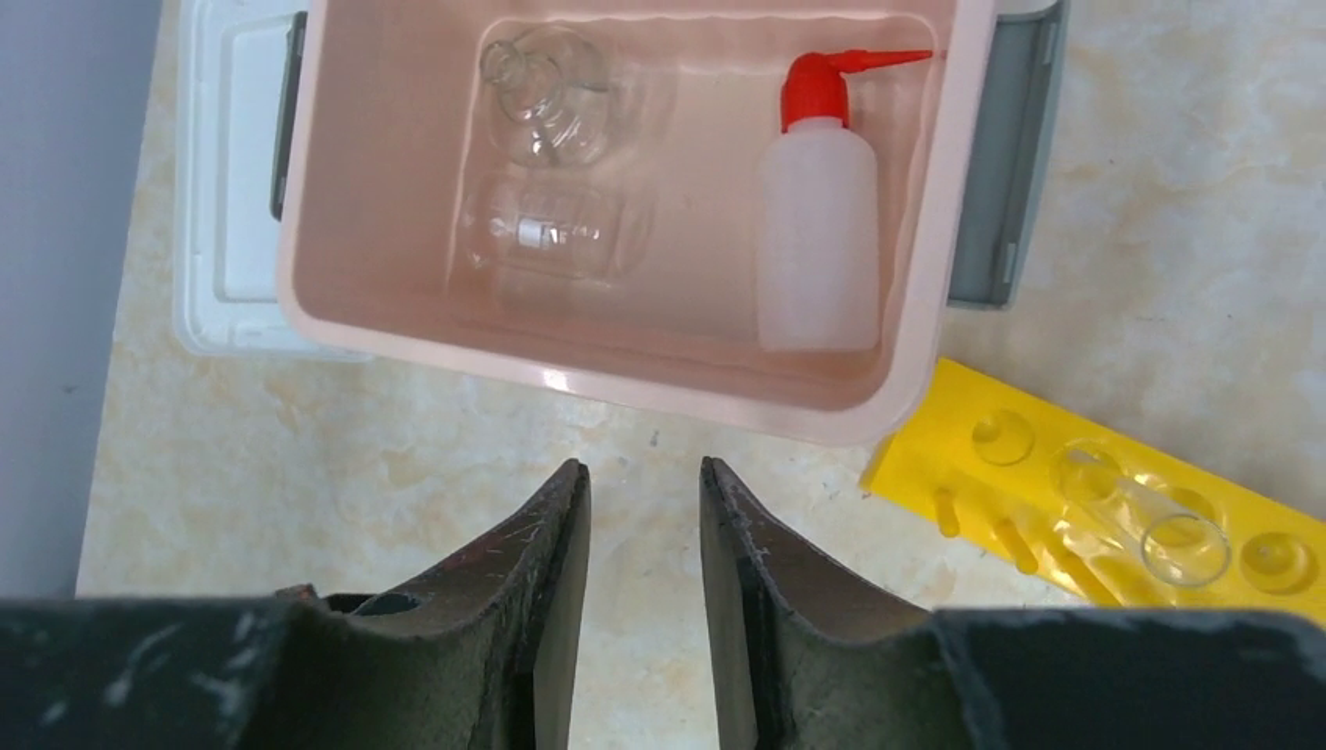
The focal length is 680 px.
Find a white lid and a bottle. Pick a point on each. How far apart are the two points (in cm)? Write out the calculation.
White lid: at (227, 289), depth ≈ 52.3 cm
Bottle: at (817, 266), depth ≈ 33.1 cm
Offset across the image ≈ 41.5 cm
Depth offset = 52.3 − 33.1 = 19.2 cm
Total distance = √(offset across the image² + depth offset²) = √(41.5² + 19.2²) = 45.7 cm
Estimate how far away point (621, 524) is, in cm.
41.4
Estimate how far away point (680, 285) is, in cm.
39.7
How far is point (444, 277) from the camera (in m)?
0.42
